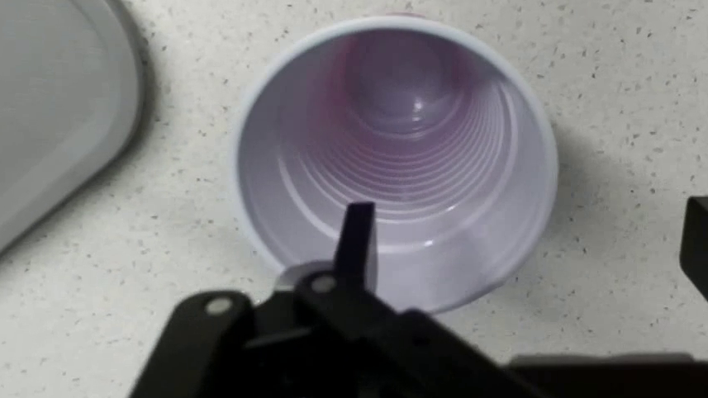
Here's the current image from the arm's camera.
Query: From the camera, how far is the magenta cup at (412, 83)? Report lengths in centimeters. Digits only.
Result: 25.8
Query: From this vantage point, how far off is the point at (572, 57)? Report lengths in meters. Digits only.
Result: 0.261
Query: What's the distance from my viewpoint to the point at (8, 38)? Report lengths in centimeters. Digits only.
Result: 28.2
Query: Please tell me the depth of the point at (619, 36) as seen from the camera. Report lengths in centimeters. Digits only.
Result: 25.5
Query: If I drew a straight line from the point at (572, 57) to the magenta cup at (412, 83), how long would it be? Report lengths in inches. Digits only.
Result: 2.9
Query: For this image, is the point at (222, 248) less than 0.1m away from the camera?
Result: Nope
